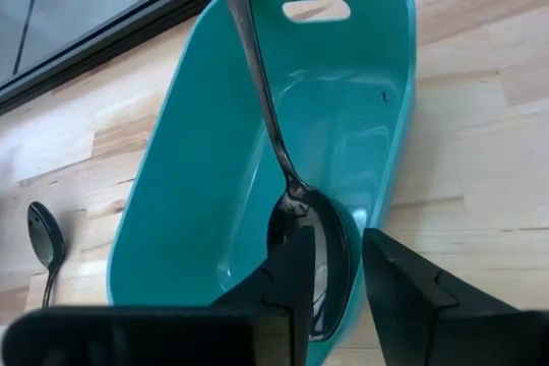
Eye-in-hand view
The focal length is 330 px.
Estimate the camera's range to the teal tub at x=190, y=240. Use centimetres. 16.7 cm
Do I correct left or right to get aligned with the spoon at x=303, y=207? left
Along the gripper's pointing direction, how far is the fingertip plane from the spoon at x=303, y=207 (centimetres)? 4.1 cm
how far left-right is the teal tub at x=190, y=240 relative to the hand
Use centimetres. 7.0 cm left
